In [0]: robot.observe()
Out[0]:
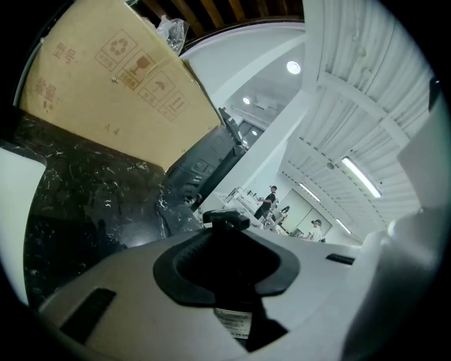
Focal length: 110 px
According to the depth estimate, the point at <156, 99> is 18.1 cm from the camera.
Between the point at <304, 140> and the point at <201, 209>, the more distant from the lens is the point at <304, 140>.
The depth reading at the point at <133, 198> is 15.3 cm.
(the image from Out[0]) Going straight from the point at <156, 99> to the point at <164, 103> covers 2.3 cm.
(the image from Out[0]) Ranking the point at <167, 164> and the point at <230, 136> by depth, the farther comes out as the point at <230, 136>.
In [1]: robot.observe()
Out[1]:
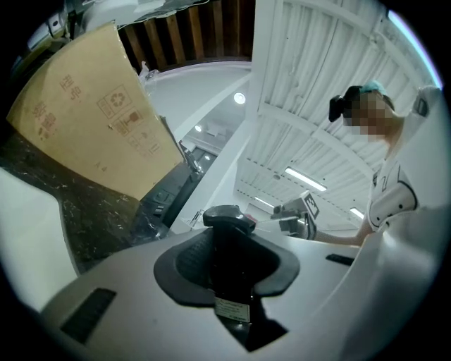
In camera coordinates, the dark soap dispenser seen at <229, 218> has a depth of 9.3 cm.
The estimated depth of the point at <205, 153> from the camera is 559.9 cm.
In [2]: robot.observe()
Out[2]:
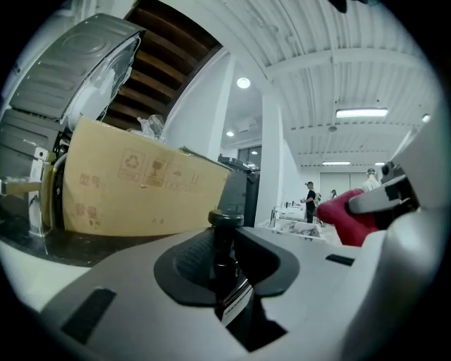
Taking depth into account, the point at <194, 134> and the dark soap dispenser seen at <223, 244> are 90.7 cm apart.
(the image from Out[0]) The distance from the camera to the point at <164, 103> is 20.0 cm.
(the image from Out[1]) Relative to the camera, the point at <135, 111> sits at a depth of 19.5 cm.
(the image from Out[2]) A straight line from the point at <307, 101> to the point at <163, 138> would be 261.1 cm long.
